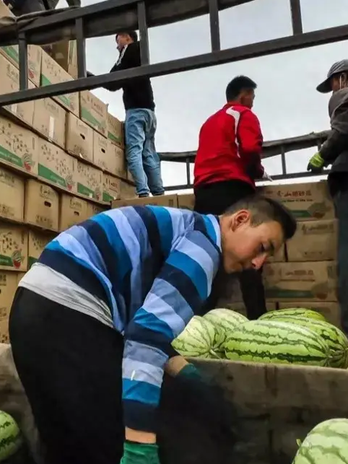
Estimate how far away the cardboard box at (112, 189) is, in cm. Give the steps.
Edges: (109, 174), (108, 206)
Real span ≈ 34.9 cm
Span in the image = sqrt((109 - 108)^2 + (206 - 174)^2) = 32 px
Focal length ≈ 510 px
Distance from the camera = focal length * real span / span in the image = 510 * 34.9 / 32 = 556.2 cm
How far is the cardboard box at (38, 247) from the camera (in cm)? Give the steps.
Edges: (51, 232), (27, 265)
Real span ≈ 32.6 cm
Span in the image = sqrt((51 - 27)^2 + (265 - 232)^2) = 41 px
Distance from the camera = focal length * real span / span in the image = 510 * 32.6 / 41 = 405.5 cm
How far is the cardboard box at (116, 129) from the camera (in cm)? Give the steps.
Edges: (109, 112), (122, 146)
Real span ≈ 42.4 cm
Span in the image = sqrt((122 - 109)^2 + (146 - 112)^2) = 36 px
Distance from the camera = focal length * real span / span in the image = 510 * 42.4 / 36 = 600.7 cm
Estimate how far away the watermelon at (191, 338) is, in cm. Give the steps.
Edges: (194, 316), (194, 358)
Real span ≈ 21.4 cm
Span in the image = 358 - 316 = 42 px
Distance from the camera = focal length * real span / span in the image = 510 * 21.4 / 42 = 259.9 cm
